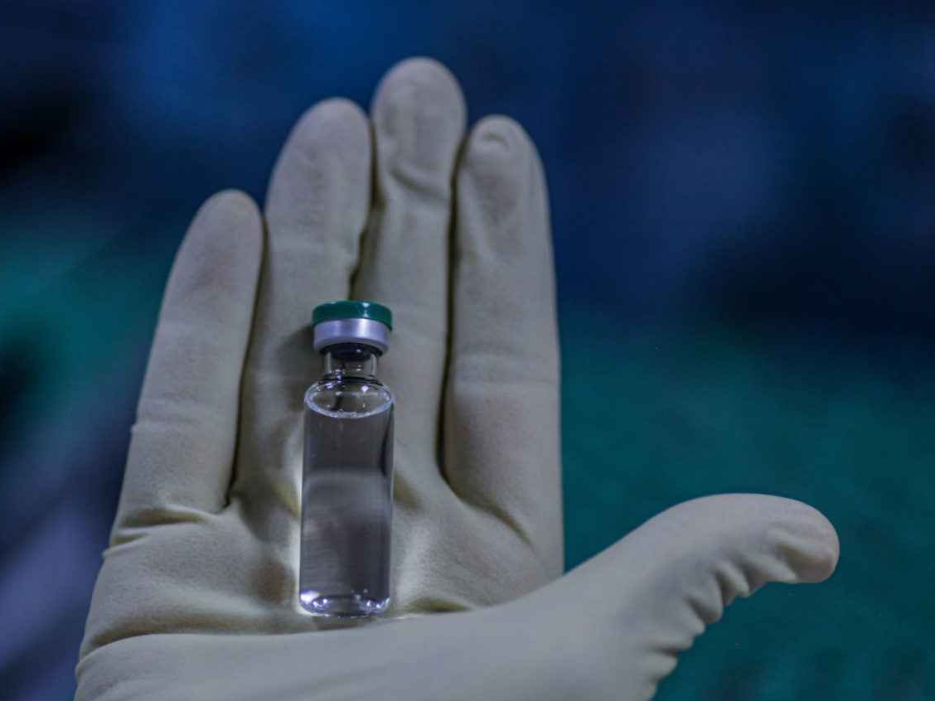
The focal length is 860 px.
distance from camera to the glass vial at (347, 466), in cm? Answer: 15.2
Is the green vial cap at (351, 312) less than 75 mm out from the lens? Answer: no
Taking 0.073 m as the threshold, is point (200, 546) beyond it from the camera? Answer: yes
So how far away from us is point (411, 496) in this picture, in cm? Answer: 15.8
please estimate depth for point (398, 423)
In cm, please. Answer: 16.2
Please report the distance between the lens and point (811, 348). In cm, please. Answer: 16.3
